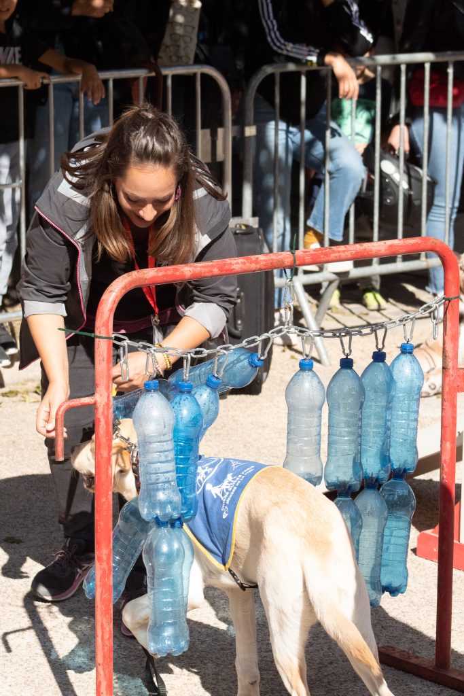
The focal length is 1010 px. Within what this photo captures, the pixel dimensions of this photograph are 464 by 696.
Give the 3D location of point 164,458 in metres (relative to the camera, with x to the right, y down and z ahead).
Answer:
(-0.18, 0.29, 2.68)

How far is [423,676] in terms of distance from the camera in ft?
11.1

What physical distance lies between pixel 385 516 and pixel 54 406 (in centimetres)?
107

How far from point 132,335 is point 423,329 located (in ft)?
13.4

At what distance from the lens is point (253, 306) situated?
6.03 meters

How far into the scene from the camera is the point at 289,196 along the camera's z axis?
723 cm

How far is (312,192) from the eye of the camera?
746cm

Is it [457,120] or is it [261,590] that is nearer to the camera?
[261,590]

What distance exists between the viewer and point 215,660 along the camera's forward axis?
3486 mm

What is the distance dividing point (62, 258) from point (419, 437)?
6.65ft

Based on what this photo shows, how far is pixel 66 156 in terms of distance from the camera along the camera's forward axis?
3.40 meters

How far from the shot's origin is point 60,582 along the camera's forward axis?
388 centimetres

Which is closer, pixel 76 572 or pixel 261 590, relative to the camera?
pixel 261 590

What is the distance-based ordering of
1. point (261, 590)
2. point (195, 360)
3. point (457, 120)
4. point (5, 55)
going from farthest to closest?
point (457, 120) > point (5, 55) > point (195, 360) > point (261, 590)

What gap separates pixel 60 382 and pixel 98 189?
2.08ft

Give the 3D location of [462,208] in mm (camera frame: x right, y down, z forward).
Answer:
(2282, -1380, 9945)

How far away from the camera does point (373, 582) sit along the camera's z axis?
124 inches

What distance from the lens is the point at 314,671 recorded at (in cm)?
343

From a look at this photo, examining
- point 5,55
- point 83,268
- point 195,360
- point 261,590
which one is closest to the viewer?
point 261,590

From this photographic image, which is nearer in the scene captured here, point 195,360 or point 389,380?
point 389,380

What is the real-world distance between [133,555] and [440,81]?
17.6 ft

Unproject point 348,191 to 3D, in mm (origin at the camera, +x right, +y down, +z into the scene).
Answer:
(823, -1110, 7133)

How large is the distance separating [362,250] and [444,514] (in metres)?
0.90
